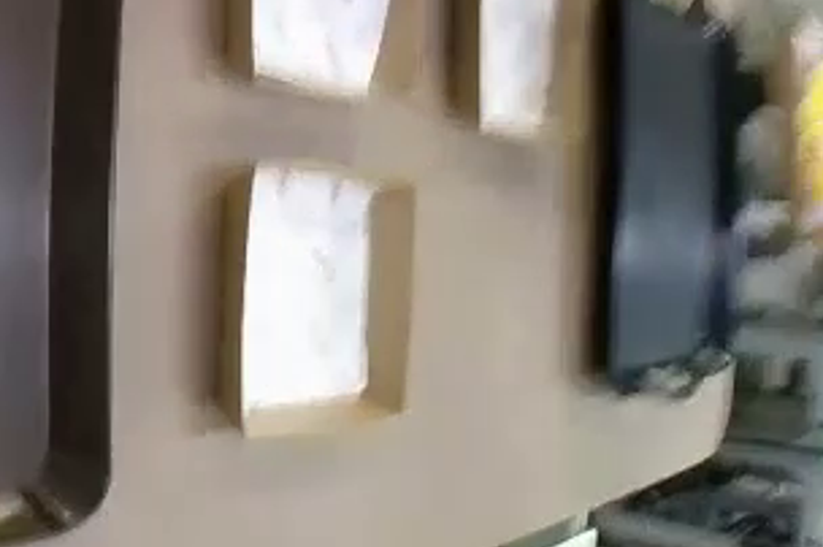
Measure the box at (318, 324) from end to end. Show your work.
Actual span ≈ 15.3 cm
Edges: (318, 166), (318, 431)
Span in the image = 431 - 166 = 265 px
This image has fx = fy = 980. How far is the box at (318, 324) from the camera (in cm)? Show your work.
Distance = focal length * actual span / span in the image = 980 * 15.3 / 265 = 56.6 cm
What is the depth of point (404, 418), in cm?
64.9
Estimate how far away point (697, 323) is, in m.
0.934
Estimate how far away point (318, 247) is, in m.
0.563
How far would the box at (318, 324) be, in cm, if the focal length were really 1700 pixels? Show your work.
Distance = focal length * actual span / span in the image = 1700 * 15.3 / 265 = 98.2 cm
